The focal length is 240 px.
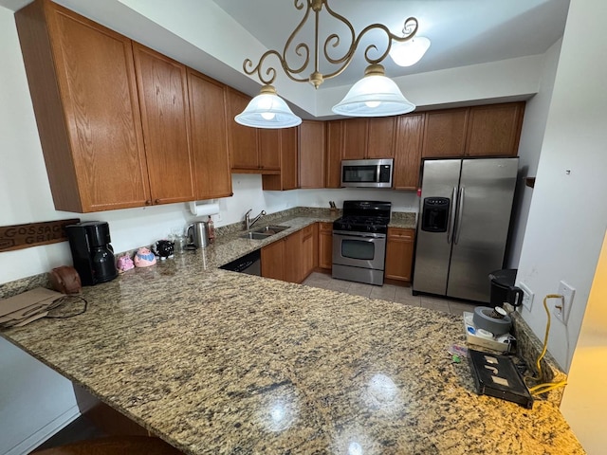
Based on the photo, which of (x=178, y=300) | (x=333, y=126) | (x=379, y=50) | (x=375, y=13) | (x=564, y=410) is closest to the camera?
(x=564, y=410)

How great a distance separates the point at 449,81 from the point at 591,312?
9.40ft

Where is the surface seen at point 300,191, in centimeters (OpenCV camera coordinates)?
(-6, -64, 428)

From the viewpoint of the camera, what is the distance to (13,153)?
131 centimetres

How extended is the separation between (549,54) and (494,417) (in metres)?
3.13

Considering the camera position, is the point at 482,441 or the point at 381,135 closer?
the point at 482,441

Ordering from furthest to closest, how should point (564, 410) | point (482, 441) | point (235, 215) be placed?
point (235, 215)
point (564, 410)
point (482, 441)

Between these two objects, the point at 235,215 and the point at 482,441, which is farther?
the point at 235,215

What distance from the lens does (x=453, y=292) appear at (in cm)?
300

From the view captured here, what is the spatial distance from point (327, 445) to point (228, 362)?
16.8 inches

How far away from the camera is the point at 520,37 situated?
208 centimetres

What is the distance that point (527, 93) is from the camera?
245 centimetres

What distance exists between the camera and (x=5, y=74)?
1254 mm

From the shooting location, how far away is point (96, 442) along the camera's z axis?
0.82 meters

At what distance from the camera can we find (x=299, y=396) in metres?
0.73

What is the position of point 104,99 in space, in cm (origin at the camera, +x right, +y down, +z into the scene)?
(-111, -72, 136)

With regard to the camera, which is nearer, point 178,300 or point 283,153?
point 178,300

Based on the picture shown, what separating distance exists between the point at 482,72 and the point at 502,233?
1731mm

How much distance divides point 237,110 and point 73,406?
2.57 metres

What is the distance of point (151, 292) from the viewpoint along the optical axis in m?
1.40

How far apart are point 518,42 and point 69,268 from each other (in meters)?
3.82

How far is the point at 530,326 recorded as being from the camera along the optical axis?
892 mm

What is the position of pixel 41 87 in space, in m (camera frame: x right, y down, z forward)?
(-1.36, -0.73, 1.27)
